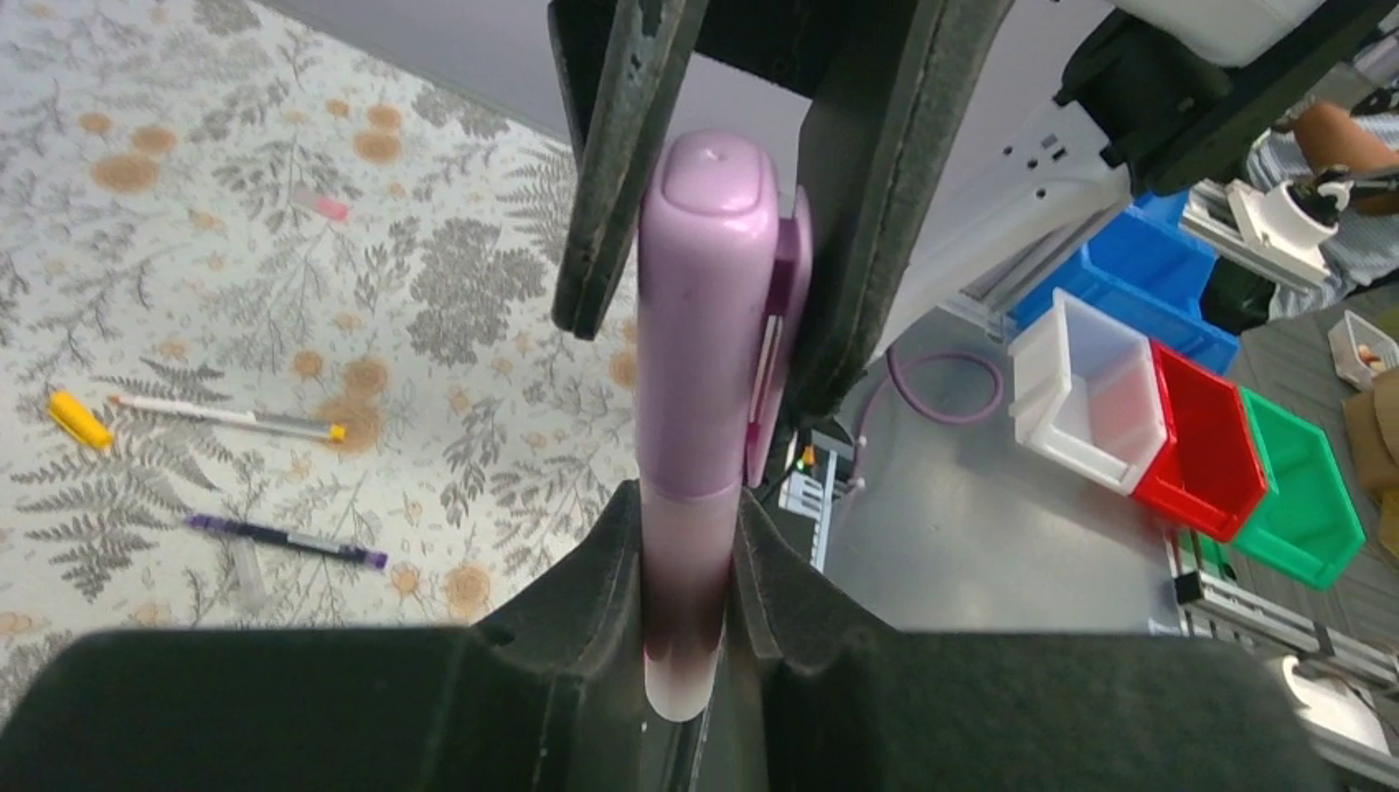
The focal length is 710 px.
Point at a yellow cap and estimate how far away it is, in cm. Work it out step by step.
Location: (70, 413)
Endpoints: (51, 395), (104, 447)
Span in pixels = sqrt((104 - 51)^2 + (447 - 395)^2) = 74 px
Real span ≈ 4.4 cm
Distance = focal length * real span / span in pixels = 710 * 4.4 / 74 = 42.2 cm
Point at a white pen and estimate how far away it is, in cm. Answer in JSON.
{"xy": [284, 424], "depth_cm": 46.1}
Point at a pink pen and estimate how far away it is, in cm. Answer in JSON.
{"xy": [721, 251], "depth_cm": 7.1}
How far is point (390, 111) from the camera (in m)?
0.649
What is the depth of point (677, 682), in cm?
12.7
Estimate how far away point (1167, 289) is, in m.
0.871
